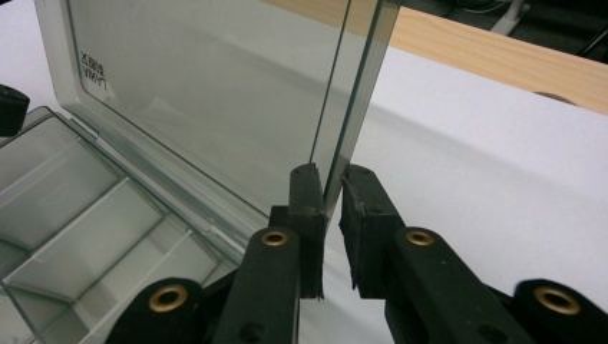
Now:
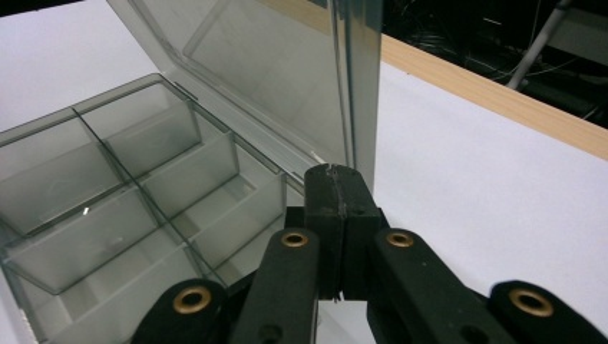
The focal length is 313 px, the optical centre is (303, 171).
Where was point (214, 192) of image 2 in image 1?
[135, 247]
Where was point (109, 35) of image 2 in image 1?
[18, 50]
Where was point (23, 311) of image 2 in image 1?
out of view
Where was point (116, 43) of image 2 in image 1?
[26, 60]
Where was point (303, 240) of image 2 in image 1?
on the gripper
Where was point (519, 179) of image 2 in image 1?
[516, 167]
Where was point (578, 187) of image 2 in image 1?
[593, 165]
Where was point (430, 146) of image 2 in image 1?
[402, 138]
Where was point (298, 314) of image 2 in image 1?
on the gripper
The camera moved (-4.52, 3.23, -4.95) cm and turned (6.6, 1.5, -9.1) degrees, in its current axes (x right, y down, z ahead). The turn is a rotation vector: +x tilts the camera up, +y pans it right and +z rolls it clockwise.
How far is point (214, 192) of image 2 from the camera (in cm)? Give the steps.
Same point in image 1: (135, 247)
Lens distortion: small
With the camera's turn undone = (135, 247) rotated by (-6.6, -1.5, 9.1) degrees = (106, 258)
Parallax in x = 106 - 214 = -108 px
Pixels from centre = 106 - 303 = -197 px
Depth = (focal length · move right - pixels from centre · move ahead) / parallax = (313 · (-4.52) - (-197) · (-4.95)) / (-108) = (-1414.76 - 975.15) / (-108) = -2389.91 / (-108) = 22.1 cm
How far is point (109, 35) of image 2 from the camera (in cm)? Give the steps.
Same point in image 1: (18, 50)
Lens distortion: small
With the camera's turn undone = (18, 50) rotated by (-6.6, -1.5, 9.1) degrees = (36, 45)
Parallax in x = 36 - 109 = -73 px
Pixels from centre = 36 - 303 = -267 px
Depth = (focal length · move right - pixels from centre · move ahead) / parallax = (313 · (-4.52) - (-267) · (-4.95)) / (-73) = (-1414.76 - 1321.65) / (-73) = -2736.41 / (-73) = 37.5 cm
